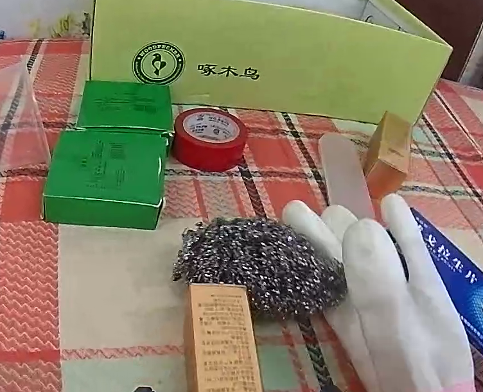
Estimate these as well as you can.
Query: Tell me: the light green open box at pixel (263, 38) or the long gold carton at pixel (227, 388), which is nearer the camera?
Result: The long gold carton
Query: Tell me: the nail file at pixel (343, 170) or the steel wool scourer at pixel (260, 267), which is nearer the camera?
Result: The steel wool scourer
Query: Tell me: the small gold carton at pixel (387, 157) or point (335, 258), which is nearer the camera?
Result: Point (335, 258)
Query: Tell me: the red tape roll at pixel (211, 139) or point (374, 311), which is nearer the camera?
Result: Point (374, 311)
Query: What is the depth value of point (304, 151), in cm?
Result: 33.7 centimetres
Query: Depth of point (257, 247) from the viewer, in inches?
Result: 8.1 inches
